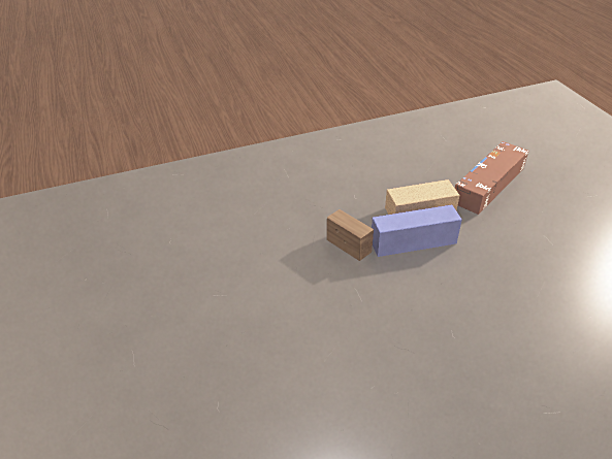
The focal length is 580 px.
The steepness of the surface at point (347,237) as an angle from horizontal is 90 degrees.
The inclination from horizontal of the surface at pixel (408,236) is 90 degrees.
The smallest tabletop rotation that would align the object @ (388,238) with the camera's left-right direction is 13 degrees.
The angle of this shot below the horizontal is 41 degrees.
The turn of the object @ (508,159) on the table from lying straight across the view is 50 degrees.
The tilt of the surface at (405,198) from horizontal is 2 degrees.
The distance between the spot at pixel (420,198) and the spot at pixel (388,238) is 9 cm.
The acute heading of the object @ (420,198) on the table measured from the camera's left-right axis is 13 degrees.
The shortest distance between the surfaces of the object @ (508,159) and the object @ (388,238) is 5 cm.
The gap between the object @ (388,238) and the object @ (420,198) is 3 cm.
